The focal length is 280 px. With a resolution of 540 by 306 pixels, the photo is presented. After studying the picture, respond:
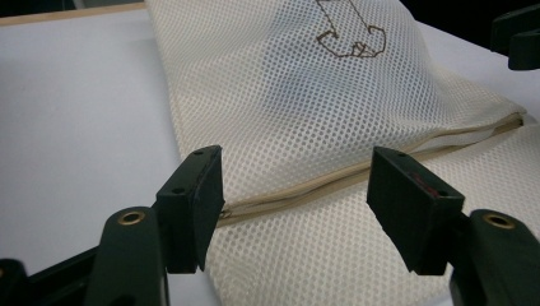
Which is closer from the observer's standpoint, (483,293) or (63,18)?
(483,293)

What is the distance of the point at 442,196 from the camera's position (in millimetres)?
66

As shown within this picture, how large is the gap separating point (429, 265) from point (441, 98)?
0.21 m

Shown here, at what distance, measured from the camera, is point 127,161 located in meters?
0.19

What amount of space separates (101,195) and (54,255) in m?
0.04

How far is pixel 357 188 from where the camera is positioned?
0.597 ft

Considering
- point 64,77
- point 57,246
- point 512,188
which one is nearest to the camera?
point 57,246

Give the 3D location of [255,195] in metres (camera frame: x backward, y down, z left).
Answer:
(-0.165, 0.025, 0.009)

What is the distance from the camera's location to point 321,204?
0.17 metres

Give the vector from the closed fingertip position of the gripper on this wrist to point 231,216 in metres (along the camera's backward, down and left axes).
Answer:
(-0.045, 0.029, 0.032)

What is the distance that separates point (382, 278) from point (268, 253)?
0.06 metres

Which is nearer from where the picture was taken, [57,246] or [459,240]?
[459,240]

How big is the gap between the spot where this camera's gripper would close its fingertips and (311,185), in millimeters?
62

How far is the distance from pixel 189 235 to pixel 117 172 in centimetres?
13.9

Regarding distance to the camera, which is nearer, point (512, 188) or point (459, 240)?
point (459, 240)

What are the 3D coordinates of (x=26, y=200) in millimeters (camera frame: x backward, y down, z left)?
(-164, 28, 146)

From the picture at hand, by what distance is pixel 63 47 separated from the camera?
289mm

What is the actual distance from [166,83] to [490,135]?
0.947ft

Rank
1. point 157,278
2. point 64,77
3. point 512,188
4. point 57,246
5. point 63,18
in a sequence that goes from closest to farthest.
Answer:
point 157,278, point 57,246, point 512,188, point 64,77, point 63,18

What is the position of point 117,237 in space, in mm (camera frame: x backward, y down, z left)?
(-60, 19, 33)

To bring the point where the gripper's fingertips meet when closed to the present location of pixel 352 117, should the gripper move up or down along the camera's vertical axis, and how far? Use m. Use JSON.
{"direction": "up", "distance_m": 0.032}

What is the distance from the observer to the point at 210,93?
0.731ft

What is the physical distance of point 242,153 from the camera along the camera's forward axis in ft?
0.60

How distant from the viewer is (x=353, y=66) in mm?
214

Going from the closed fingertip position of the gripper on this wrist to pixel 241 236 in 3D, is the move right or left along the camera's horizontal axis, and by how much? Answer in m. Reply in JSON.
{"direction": "left", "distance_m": 0.025}

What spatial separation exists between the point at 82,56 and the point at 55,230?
0.668ft

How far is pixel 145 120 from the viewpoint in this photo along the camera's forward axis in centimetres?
22.0
